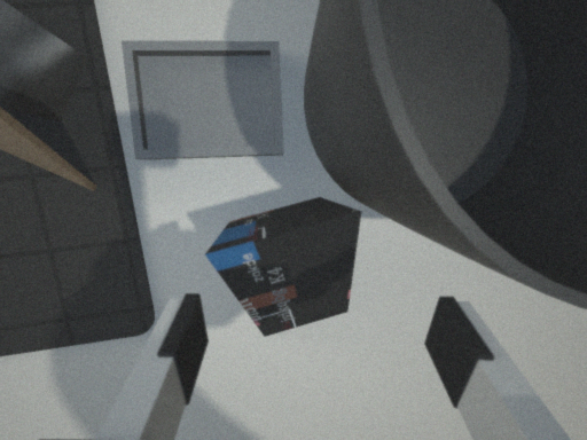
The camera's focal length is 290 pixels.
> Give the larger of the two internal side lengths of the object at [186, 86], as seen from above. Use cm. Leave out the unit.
9.2
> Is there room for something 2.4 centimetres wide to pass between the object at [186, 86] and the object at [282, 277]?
yes
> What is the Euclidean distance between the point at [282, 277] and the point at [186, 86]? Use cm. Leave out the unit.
15.2
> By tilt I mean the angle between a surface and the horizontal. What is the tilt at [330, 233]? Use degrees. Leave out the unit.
45
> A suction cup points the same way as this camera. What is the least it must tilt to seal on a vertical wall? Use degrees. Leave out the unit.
80
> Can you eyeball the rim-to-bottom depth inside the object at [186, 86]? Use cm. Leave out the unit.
0.9
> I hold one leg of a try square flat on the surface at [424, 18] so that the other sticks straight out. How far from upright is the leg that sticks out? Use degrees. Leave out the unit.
0
